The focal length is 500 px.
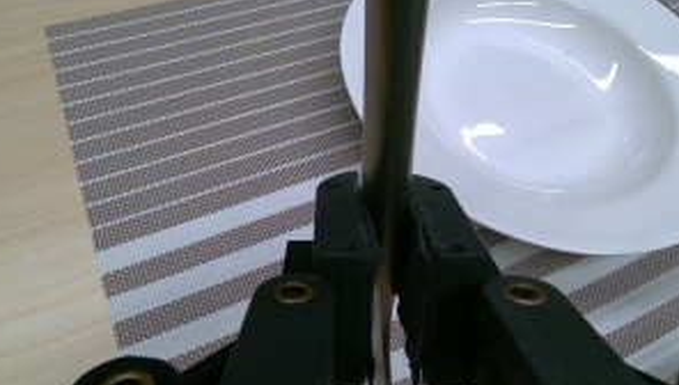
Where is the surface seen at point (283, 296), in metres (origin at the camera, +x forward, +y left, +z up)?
(0.072, 0.008, -0.015)

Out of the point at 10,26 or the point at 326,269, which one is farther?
the point at 10,26

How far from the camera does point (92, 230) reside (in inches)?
8.74

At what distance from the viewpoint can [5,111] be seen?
0.820 ft

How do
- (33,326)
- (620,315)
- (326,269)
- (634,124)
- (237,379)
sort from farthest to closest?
1. (634,124)
2. (620,315)
3. (33,326)
4. (326,269)
5. (237,379)

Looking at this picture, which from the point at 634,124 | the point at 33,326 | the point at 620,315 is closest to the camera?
the point at 33,326

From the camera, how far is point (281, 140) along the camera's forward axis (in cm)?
25.8

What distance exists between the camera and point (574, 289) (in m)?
0.23

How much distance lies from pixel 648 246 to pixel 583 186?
5.0 cm

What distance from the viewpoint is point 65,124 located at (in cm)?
24.9

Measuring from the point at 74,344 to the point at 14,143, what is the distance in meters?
0.11

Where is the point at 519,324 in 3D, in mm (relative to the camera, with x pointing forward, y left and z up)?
(66, -24, -17)

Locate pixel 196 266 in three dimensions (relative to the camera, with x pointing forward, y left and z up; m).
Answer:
(0.218, 0.063, -0.033)

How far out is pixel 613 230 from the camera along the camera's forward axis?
0.21 metres

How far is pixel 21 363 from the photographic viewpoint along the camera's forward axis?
191mm

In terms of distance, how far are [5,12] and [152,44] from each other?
0.09m

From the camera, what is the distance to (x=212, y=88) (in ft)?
0.89

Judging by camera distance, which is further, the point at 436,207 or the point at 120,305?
the point at 120,305

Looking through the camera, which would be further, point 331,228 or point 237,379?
point 331,228

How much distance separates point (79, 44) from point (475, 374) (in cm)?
28.3

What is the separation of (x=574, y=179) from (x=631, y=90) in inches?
3.00

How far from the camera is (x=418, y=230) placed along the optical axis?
0.09m
